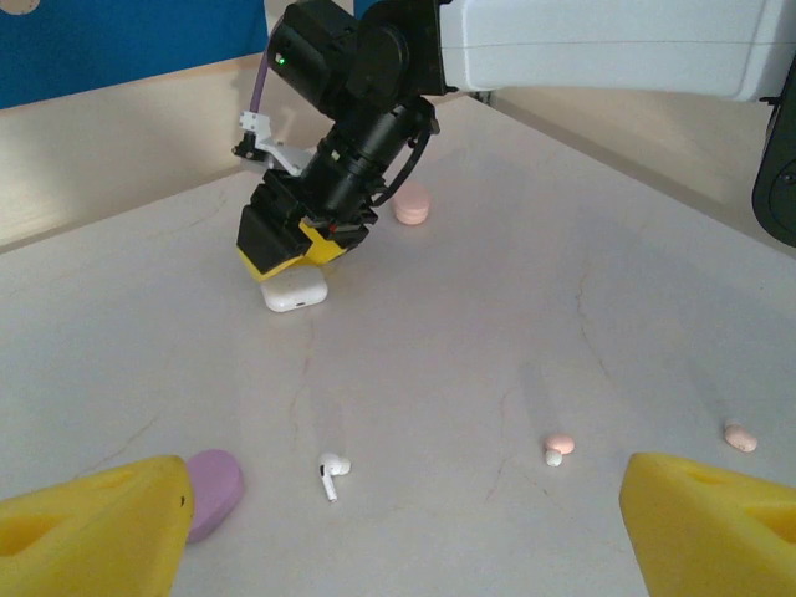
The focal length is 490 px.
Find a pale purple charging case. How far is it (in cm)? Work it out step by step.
Position in the image: (217, 478)
Edges: (214, 449), (216, 527)
Span in pixels = √((216 − 214)² + (527 − 449)²) = 78 px
True span ≈ 4.9 cm
Distance from the camera = focal length × true span / span in pixels = 490 × 4.9 / 78 = 30.8 cm
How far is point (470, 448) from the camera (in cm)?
37.0
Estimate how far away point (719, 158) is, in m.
0.637
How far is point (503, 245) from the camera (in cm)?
54.3
